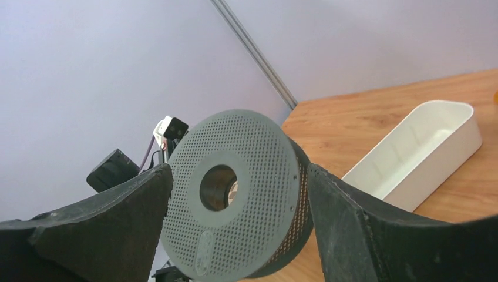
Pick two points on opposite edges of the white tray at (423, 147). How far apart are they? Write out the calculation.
Real size ≈ 12.6 cm
Edges: (393, 129), (443, 181)
Apparent size = √((443 − 393)² + (181 − 129)²) = 72 px
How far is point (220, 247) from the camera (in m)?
0.261
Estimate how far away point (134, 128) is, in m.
0.774
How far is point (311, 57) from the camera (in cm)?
85.1
